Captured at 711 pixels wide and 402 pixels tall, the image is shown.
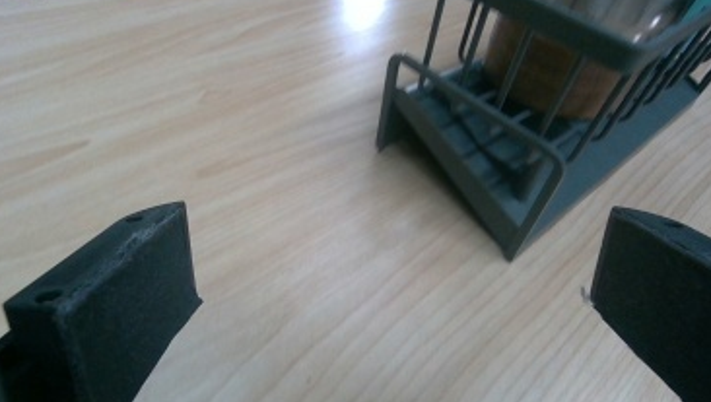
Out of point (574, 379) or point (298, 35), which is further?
point (298, 35)

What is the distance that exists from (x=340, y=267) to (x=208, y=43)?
0.672 ft

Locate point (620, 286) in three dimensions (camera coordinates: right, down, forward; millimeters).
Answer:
(53, 17, 83)

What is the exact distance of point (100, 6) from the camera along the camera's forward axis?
12.57 inches

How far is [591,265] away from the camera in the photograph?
19.8 centimetres

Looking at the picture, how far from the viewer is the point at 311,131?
24.4 cm

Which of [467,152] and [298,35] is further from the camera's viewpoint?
[298,35]

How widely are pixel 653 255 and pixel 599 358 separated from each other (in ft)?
0.373

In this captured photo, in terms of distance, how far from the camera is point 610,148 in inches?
9.25

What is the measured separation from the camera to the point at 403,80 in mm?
292

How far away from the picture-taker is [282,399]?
0.474 ft

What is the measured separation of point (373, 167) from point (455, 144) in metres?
0.049

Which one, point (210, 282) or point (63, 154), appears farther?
point (63, 154)

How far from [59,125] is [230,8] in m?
0.170

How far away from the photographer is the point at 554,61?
176 mm

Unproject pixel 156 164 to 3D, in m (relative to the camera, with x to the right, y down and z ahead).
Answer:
(-0.101, -0.019, 0.214)

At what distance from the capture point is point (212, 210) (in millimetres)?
197
